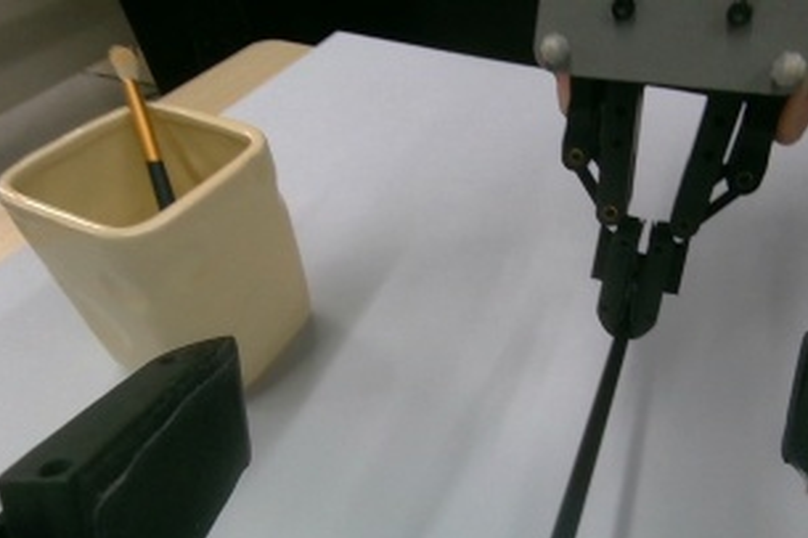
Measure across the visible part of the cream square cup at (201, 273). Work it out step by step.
Real size ~ 13.1 cm
Edge pixels: (100, 120), (264, 367)
Apparent size = sqrt((264 - 100)**2 + (367 - 120)**2) = 296 px
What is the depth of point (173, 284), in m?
0.216
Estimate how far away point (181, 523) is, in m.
0.072
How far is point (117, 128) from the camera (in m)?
0.253
